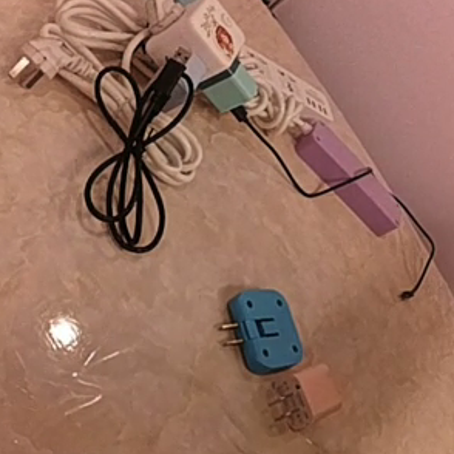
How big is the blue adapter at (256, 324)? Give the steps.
True span ≈ 6.7 cm
Edge pixels: (246, 290), (272, 373)
Span in the image = √((272 - 246)² + (373 - 290)²) = 87 px
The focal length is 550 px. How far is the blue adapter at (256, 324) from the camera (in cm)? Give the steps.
Depth = focal length × true span / span in the image = 550 × 6.7 / 87 = 42.4 cm
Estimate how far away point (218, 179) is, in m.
0.482
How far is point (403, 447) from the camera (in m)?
0.522
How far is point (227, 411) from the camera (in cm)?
38.2
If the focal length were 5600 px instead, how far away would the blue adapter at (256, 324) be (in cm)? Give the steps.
Depth = focal length × true span / span in the image = 5600 × 6.7 / 87 = 431.3 cm
